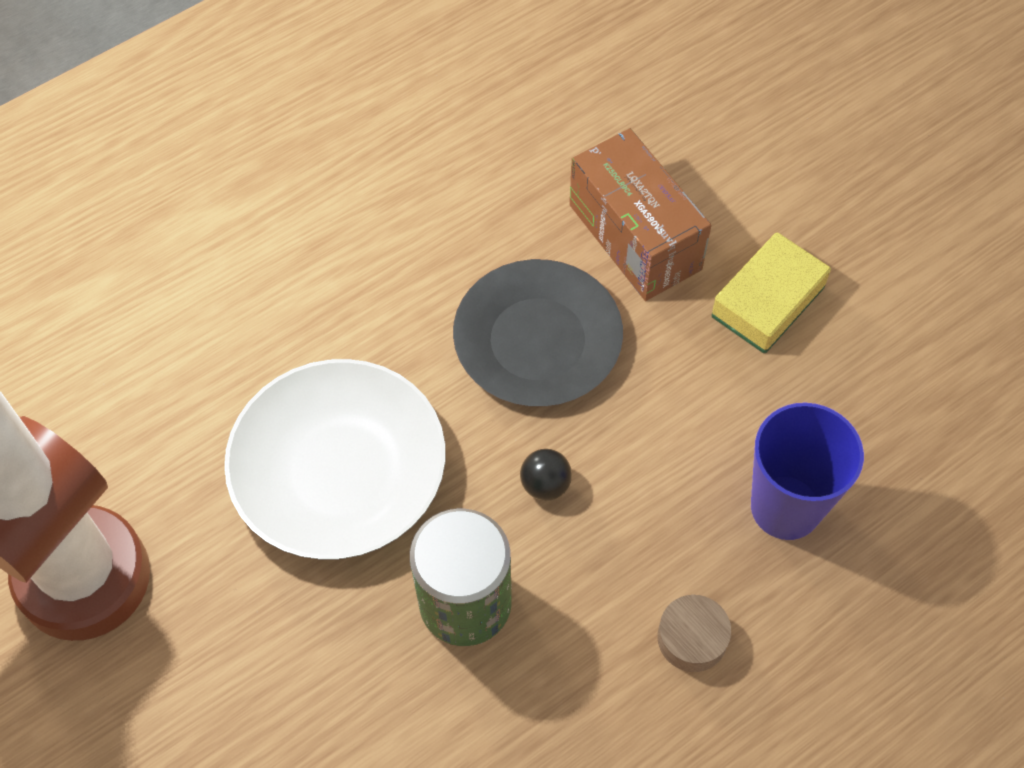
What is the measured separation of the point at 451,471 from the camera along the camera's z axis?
1.184m

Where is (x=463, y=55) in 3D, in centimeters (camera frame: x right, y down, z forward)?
(-4.8, -32.5, 139.6)

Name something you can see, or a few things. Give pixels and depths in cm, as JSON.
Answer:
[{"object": "cylinder", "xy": [694, 633], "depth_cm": 109.1}, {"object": "bowl", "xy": [335, 459], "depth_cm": 118.5}]

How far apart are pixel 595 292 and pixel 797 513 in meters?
0.284

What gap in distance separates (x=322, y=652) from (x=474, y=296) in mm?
339

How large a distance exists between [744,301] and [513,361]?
0.207 meters

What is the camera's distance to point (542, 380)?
1219 millimetres

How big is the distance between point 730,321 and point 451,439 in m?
0.265

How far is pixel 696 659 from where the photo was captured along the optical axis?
42.58 inches

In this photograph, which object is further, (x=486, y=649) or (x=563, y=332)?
(x=563, y=332)

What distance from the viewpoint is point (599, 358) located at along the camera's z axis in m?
1.219

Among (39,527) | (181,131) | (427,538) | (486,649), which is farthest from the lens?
(181,131)

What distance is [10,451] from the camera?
902 millimetres

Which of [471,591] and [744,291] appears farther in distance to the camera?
[744,291]

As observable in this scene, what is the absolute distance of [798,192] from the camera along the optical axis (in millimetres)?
1315

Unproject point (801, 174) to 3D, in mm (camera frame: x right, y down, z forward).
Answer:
(272, -197, 1325)

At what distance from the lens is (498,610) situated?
1.069 meters

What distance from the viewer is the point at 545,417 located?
3.959 feet
